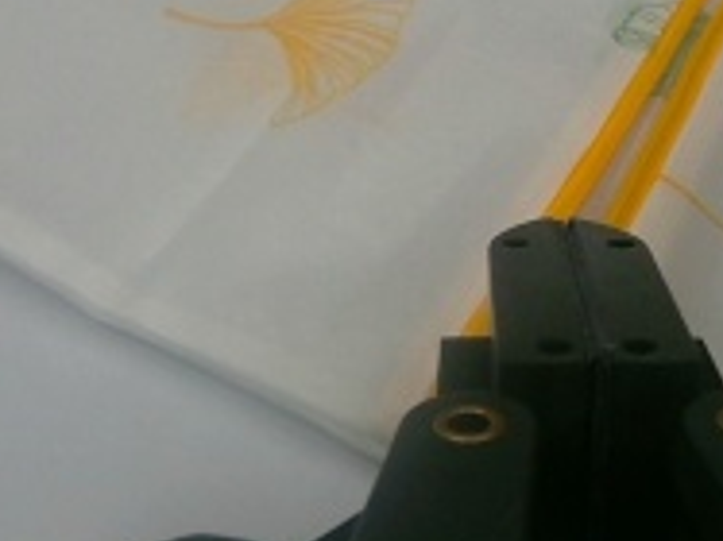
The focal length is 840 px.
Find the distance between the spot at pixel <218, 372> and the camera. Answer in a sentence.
In camera coordinates, the spot at pixel <218, 372> has a depth of 6.7 inches.
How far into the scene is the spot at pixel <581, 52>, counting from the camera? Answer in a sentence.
The camera sees the spot at pixel <581, 52> at a depth of 8.1 inches.
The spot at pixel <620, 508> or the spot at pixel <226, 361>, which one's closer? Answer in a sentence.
Out of the spot at pixel <226, 361> and the spot at pixel <620, 508>, closest to the camera is the spot at pixel <620, 508>.
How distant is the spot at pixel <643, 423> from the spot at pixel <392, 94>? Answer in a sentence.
From the spot at pixel <392, 94> to the spot at pixel <643, 423> it is 5.7 inches.
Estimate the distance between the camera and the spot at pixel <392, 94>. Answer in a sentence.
The camera is separated from the spot at pixel <392, 94> by 8.1 inches.
